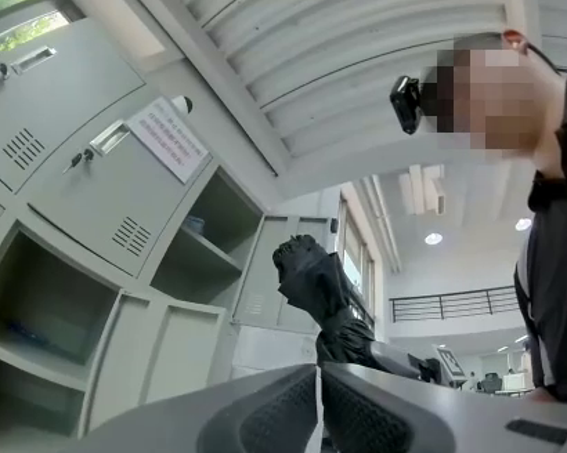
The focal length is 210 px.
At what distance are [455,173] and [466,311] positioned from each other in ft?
13.25

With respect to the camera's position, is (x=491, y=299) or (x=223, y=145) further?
(x=491, y=299)

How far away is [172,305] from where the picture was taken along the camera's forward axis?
31.8 centimetres

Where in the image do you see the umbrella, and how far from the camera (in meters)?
(317, 292), 0.255 meters

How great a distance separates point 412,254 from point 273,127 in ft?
19.08

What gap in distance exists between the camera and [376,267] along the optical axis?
545.0 cm

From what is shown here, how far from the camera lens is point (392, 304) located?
5592mm

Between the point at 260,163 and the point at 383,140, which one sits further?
the point at 260,163

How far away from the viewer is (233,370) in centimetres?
54.7

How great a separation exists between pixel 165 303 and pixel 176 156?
1.295 ft

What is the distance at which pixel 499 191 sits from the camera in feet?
10.79

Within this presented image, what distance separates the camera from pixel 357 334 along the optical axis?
8.96 inches

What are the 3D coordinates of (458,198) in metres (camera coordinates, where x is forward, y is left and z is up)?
(3.856, -3.946, 0.841)

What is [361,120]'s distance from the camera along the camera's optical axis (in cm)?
143.8

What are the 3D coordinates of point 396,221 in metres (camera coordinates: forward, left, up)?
(4.874, -2.845, 0.208)

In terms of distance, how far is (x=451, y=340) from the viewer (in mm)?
4239

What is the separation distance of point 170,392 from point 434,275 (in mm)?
7009

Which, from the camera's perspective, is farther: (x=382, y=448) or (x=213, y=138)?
(x=213, y=138)
